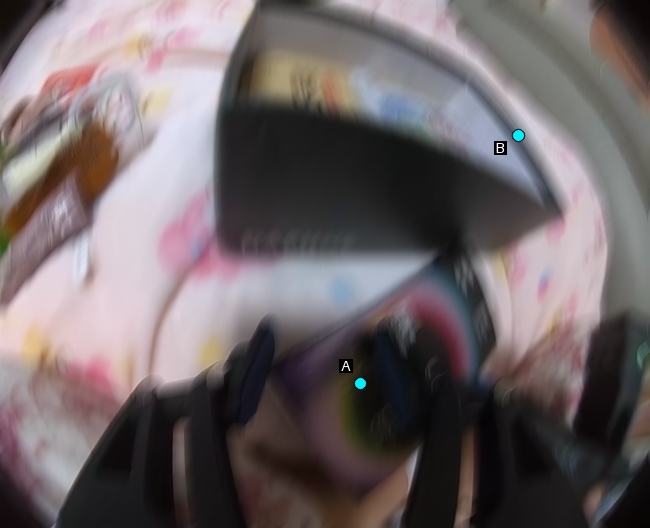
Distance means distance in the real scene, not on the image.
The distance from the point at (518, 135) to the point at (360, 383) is 30.5 cm.
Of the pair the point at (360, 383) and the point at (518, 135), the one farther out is the point at (518, 135).
